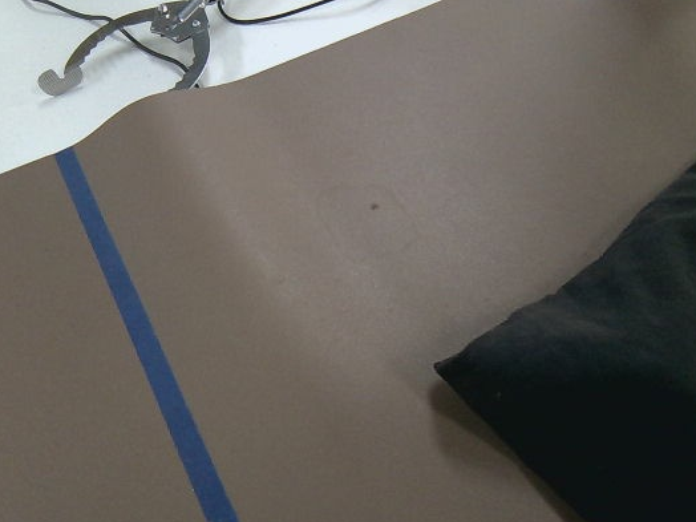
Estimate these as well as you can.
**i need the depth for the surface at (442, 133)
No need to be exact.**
Estimated at 32 centimeters.

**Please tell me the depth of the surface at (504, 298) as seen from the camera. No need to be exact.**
Maybe 27 centimeters.

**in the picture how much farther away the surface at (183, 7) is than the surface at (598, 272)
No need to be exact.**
It's 26 centimeters deeper.

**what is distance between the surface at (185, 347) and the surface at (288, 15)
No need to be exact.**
About 39 centimeters.

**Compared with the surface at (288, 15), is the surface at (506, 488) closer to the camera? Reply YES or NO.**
YES

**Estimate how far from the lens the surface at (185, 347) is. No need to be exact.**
About 26 centimeters.

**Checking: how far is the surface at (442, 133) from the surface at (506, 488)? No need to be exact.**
Roughly 18 centimeters in a straight line.

